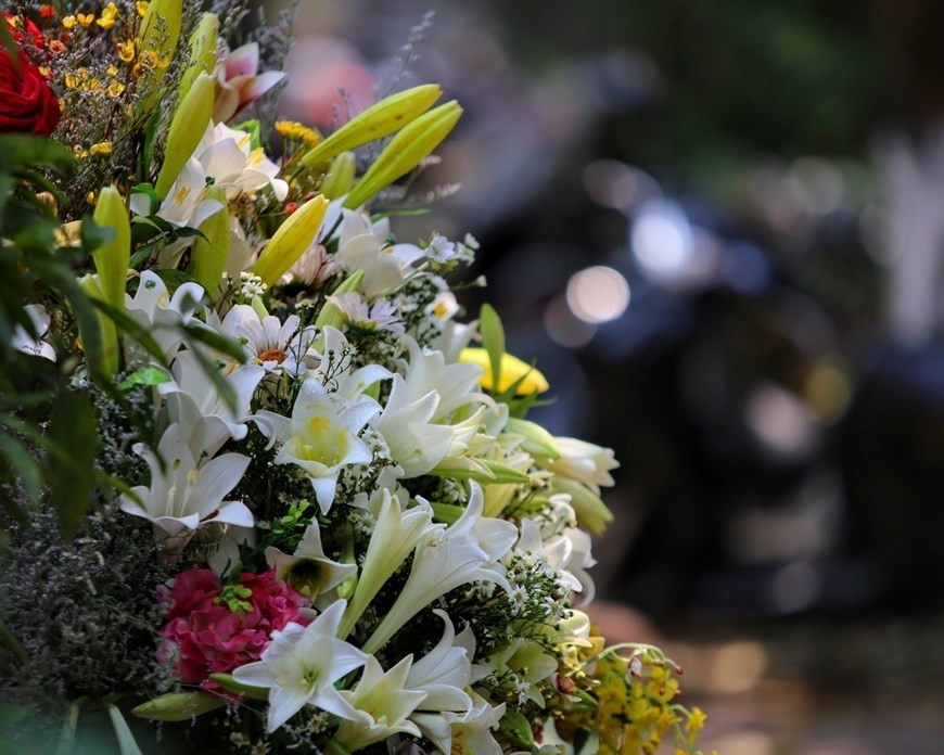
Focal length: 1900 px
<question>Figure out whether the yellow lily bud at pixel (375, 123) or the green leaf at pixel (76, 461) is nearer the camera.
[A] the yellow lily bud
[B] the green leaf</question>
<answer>[B] the green leaf</answer>
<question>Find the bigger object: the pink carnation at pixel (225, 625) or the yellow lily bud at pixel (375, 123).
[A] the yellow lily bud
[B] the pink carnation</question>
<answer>[A] the yellow lily bud</answer>
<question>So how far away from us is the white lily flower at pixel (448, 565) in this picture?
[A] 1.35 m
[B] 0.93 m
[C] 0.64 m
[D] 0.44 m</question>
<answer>[A] 1.35 m</answer>
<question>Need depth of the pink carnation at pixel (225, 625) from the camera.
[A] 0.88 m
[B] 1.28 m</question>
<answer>[B] 1.28 m</answer>
